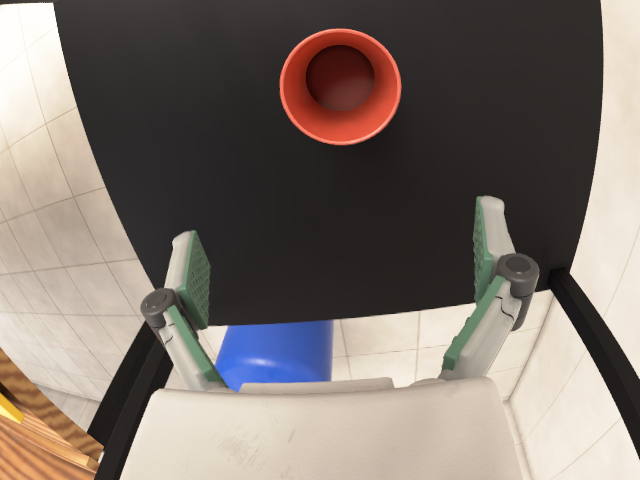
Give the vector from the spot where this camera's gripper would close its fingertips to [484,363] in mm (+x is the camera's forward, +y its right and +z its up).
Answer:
(-81, 38, -37)

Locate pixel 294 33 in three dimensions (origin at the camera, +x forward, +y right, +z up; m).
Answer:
(0.230, -0.021, 0.169)

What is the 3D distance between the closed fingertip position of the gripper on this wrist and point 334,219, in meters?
0.165

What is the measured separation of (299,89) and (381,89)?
59 millimetres

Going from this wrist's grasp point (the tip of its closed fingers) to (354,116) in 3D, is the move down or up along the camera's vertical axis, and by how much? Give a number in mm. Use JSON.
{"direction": "up", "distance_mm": 90}

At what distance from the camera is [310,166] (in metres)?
0.294

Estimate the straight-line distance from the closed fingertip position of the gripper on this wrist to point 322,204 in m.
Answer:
0.159

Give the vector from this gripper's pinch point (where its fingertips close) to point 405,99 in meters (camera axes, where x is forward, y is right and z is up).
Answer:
(0.097, 0.066, 0.117)

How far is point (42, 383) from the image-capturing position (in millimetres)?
2016

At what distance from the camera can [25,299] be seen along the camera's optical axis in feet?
4.450

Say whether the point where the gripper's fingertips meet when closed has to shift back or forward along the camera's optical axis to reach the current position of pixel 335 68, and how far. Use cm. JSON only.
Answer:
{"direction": "forward", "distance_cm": 7.9}

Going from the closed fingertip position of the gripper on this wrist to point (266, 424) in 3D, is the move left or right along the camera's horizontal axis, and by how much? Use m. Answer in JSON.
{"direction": "left", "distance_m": 0.017}

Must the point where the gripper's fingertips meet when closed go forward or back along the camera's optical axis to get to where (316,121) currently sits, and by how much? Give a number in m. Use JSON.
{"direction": "forward", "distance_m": 0.055}

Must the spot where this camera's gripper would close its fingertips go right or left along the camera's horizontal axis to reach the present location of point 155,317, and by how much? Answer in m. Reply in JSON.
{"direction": "left", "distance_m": 0.068}

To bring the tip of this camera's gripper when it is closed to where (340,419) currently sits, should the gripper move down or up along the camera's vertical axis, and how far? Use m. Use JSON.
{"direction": "down", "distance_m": 0.036}

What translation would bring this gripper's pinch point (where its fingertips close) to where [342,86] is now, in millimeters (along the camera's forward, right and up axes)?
(87, 11, 121)

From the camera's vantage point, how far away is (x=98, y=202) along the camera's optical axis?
0.985 meters

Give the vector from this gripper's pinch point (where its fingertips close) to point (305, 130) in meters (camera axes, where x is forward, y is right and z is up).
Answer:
(0.030, -0.016, 0.062)

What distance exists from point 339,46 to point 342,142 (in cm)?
10.1

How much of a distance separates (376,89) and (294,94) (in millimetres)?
70
